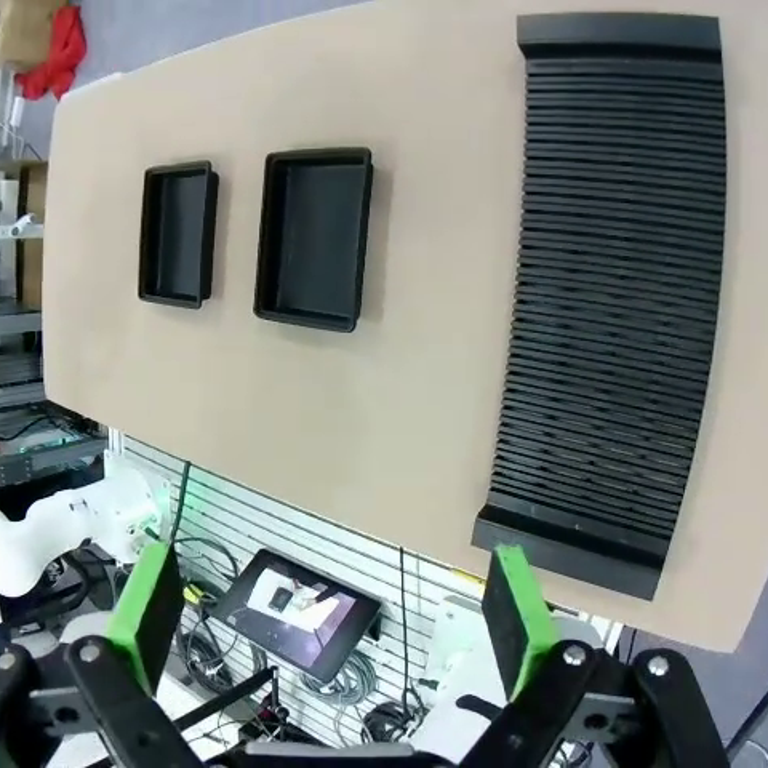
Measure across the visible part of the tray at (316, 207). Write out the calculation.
Real span ≈ 19.0 cm
Opposite edges: (305, 325), (320, 150)
Apparent span = √((320 − 305)² + (325 − 150)²) = 176 px
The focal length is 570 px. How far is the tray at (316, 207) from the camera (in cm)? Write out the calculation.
Depth = focal length × real span / apparent span = 570 × 19.0 / 176 = 61.5 cm
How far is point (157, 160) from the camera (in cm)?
76.7
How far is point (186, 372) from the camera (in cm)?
79.0
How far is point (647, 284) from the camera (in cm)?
40.7
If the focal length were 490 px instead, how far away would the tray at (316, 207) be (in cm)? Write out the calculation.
Depth = focal length × real span / apparent span = 490 × 19.0 / 176 = 52.9 cm
